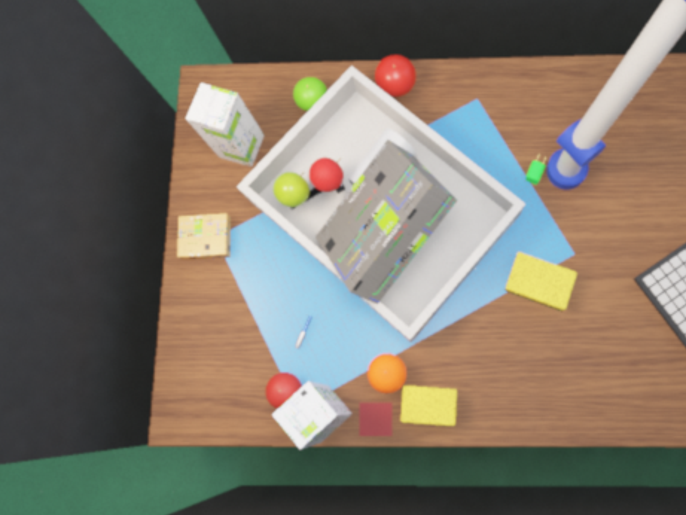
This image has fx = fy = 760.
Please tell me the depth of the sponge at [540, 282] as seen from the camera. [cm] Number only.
128
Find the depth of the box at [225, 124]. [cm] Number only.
122
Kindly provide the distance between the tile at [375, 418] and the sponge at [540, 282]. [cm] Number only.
36
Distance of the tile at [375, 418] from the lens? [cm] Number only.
130
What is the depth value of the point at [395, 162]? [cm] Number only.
123
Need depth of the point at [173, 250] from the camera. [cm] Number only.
140
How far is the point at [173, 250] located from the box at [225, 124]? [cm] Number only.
29
